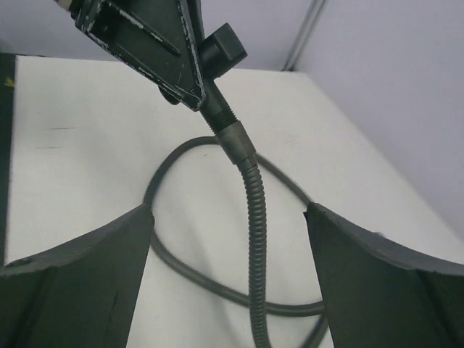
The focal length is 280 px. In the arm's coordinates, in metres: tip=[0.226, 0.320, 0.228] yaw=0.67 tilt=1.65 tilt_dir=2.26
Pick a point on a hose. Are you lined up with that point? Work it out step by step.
Hose: pixel (309, 309)
Where the gripper would land if it went straight down: (175, 329)
Gap right in the image ≈ 0.155 m
Gap up in the image ≈ 0.030 m
Image right, in the arm's axes = (cos(yaw), sin(yaw)) = (cos(0.67), sin(0.67)) = (0.784, 0.621)
Image up, in the arm's axes = (-sin(yaw), cos(yaw)) = (-0.621, 0.784)
Move = gap right * image right + gap up * image up = 0.155 * (0.784, 0.621) + 0.030 * (-0.621, 0.784) = (0.103, 0.120) m
New position = tip + move = (0.226, 0.320) + (0.103, 0.120) = (0.329, 0.440) m
Distance to move = sqrt(0.103^2 + 0.120^2) = 0.158 m
Lined up (within 0.02 m)? 0.158 >= 0.02, so no
